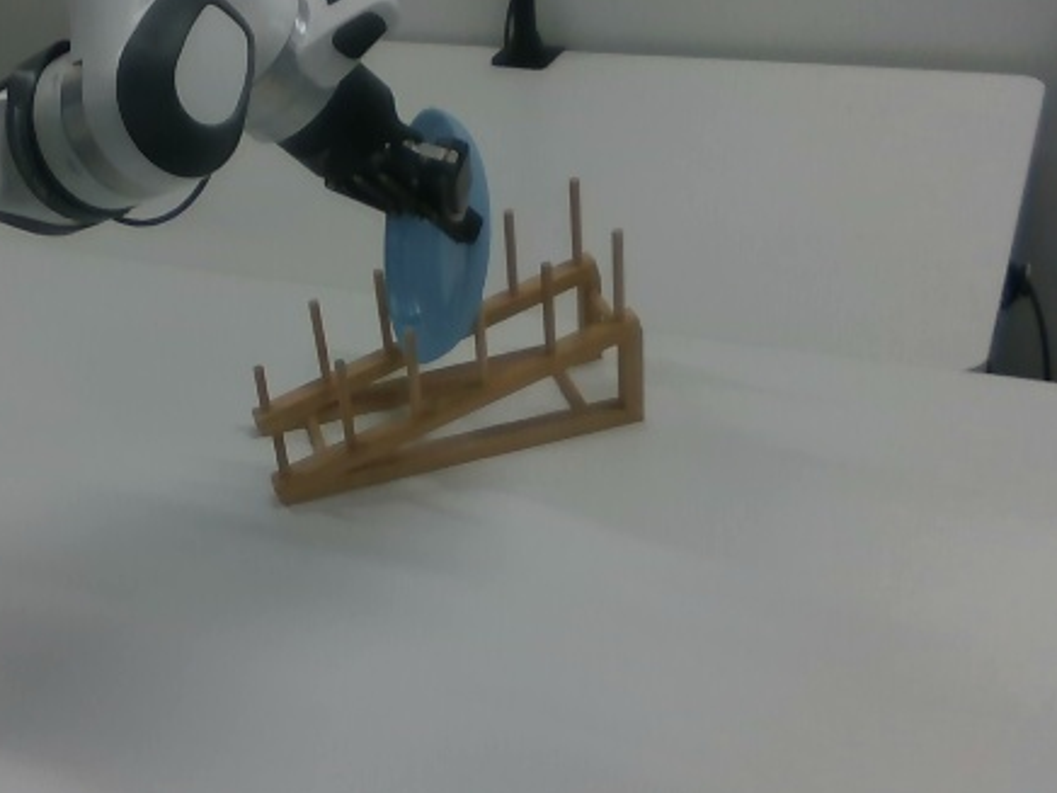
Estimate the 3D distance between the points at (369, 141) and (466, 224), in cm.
12.0
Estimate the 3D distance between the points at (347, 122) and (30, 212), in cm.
20.4
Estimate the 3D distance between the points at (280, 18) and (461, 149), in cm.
15.4
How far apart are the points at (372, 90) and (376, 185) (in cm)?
8.1
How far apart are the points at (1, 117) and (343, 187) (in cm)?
26.8
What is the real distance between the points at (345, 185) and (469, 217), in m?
0.09
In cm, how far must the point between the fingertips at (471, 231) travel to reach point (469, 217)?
2.5
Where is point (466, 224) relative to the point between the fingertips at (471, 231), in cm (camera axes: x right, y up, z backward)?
-0.6, 0.3, 2.4
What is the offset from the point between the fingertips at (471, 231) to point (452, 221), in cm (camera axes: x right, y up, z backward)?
-1.6, 0.5, 2.4
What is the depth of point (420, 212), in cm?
101.2
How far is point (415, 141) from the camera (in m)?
0.95
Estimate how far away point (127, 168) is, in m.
0.81
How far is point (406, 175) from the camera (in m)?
0.97
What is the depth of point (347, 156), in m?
0.93
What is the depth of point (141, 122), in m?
0.78
